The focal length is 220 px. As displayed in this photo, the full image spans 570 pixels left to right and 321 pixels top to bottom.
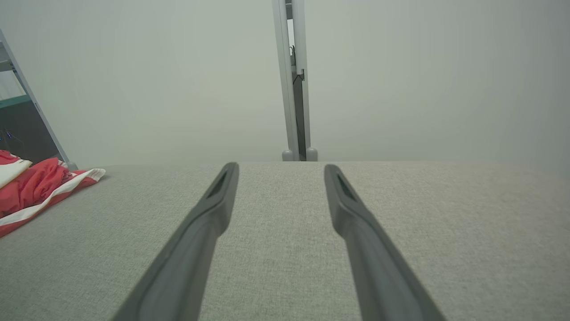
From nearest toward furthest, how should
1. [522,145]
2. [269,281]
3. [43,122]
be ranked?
[269,281]
[522,145]
[43,122]

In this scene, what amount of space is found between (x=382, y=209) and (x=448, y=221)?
0.236 feet

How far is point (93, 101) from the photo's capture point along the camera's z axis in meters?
0.829

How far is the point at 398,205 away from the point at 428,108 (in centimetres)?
52.2

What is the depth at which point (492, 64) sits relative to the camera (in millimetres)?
559

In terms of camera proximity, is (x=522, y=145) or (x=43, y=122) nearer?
(x=522, y=145)

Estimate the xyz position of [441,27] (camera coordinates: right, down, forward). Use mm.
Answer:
(403, -384, 545)

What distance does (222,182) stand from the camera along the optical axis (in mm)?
95

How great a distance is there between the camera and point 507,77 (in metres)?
0.567

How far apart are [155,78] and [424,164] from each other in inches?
33.10

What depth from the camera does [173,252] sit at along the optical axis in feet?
0.210

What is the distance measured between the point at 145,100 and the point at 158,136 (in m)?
0.136

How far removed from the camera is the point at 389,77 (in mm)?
625

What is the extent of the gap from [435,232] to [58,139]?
4.698 ft

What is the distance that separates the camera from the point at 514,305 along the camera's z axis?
0.162m

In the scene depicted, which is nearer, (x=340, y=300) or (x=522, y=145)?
(x=340, y=300)

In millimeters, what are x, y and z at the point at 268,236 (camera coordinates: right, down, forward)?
(-19, 69, 253)

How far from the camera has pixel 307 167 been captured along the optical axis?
1.320 feet

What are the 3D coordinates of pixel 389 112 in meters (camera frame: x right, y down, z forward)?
(0.324, -0.199, 0.671)

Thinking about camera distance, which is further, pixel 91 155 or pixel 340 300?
pixel 91 155

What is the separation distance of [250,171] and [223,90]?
43.5cm

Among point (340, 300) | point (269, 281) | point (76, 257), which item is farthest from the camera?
point (76, 257)

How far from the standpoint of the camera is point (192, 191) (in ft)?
1.188
